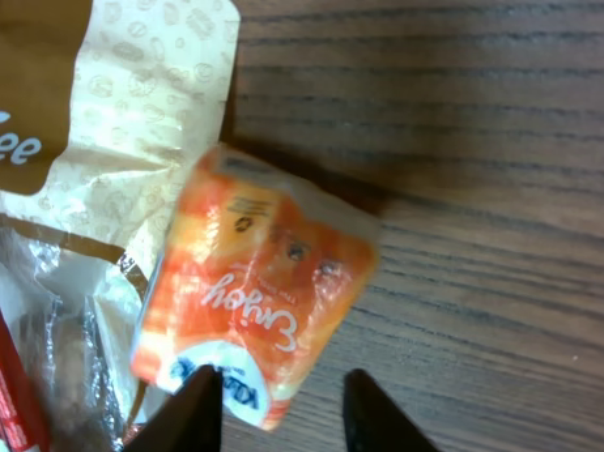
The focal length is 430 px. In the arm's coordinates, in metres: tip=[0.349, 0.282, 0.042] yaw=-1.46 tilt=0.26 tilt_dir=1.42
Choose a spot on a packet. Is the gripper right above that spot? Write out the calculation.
Packet: pixel (266, 268)
Where the gripper would land: (292, 371)
Offset right in the picture ~ -0.007 m
Offset up in the picture ~ 0.025 m
Picture right, in the arm's axes = (cos(yaw), sin(yaw)) = (cos(-1.46), sin(-1.46)) = (0.111, -0.994)
Picture up, in the arm's axes = (-sin(yaw), cos(yaw)) = (0.994, 0.111)
Move = offset right * picture right + offset up * picture up = -0.007 * (0.111, -0.994) + 0.025 * (0.994, 0.111) = (0.024, 0.010) m
Target = tip + move = (0.349, 0.282) + (0.024, 0.010) = (0.373, 0.292) m
Distance to move = sqrt(0.024**2 + 0.010**2) = 0.026 m
Lined up (within 0.02 m)? 0.026 >= 0.02, so no
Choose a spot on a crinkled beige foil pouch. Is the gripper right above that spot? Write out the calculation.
Crinkled beige foil pouch: pixel (71, 89)
Where the gripper would land: (292, 371)
Offset right in the picture ~ -0.073 m
Offset up in the picture ~ 0.062 m
Picture right, in the arm's axes = (cos(yaw), sin(yaw)) = (cos(-1.46), sin(-1.46)) = (0.111, -0.994)
Picture up, in the arm's axes = (-sin(yaw), cos(yaw)) = (0.994, 0.111)
Move = offset right * picture right + offset up * picture up = -0.073 * (0.111, -0.994) + 0.062 * (0.994, 0.111) = (0.054, 0.079) m
Target = tip + move = (0.349, 0.282) + (0.054, 0.079) = (0.403, 0.361) m
Distance to move = sqrt(0.054**2 + 0.079**2) = 0.096 m
Lined up (within 0.02 m)? 0.096 >= 0.02, so no
